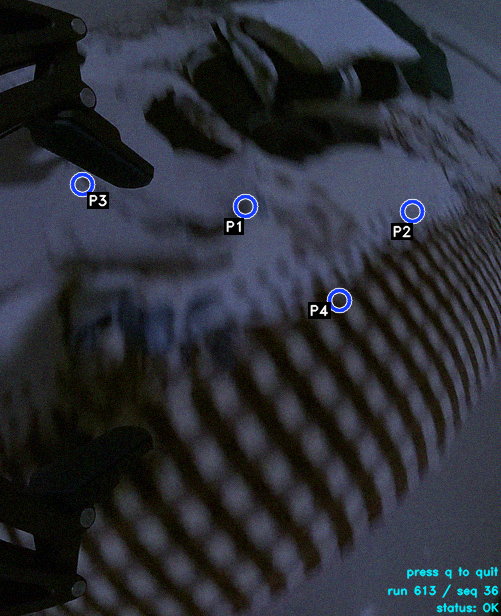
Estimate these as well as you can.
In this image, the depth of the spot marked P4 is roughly 21.3 cm.
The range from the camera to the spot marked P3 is 22.4 cm.
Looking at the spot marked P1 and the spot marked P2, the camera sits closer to the spot marked P1.
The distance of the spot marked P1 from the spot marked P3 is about 15.5 cm.
